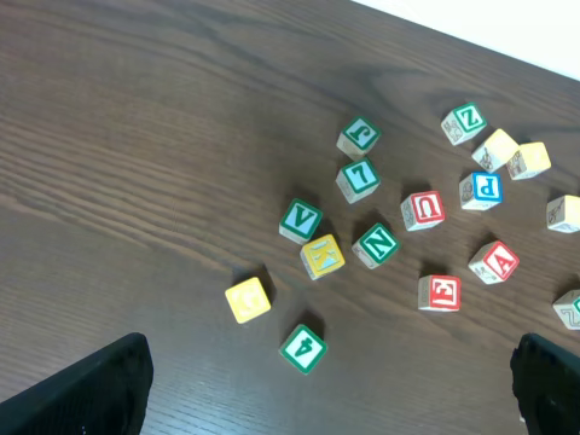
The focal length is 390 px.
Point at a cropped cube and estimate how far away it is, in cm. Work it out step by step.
Position in the image: (493, 264)
Opposite edges: (480, 278), (509, 249)
Apparent size = sqrt((509 - 480)^2 + (278 - 249)^2) = 41 px
True size ≈ 4.0 cm
Depth = focal length * true size / apparent size = 390 * 4.0 / 41 = 38.0 cm
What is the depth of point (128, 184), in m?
0.37
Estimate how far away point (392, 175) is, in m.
0.42
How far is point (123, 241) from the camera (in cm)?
35.8
